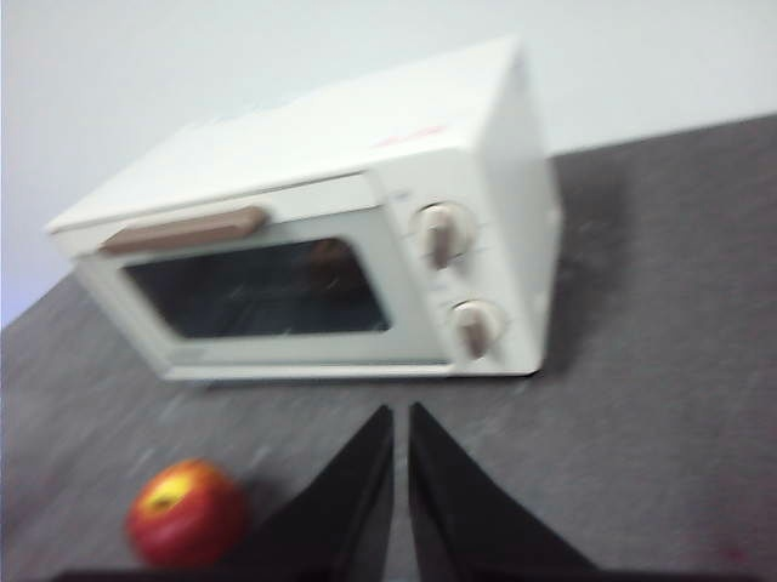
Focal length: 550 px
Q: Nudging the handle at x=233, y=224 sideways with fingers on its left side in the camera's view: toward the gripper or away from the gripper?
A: Toward the gripper
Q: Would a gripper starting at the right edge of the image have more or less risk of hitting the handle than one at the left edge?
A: Less
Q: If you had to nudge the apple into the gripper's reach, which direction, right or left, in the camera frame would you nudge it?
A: Right
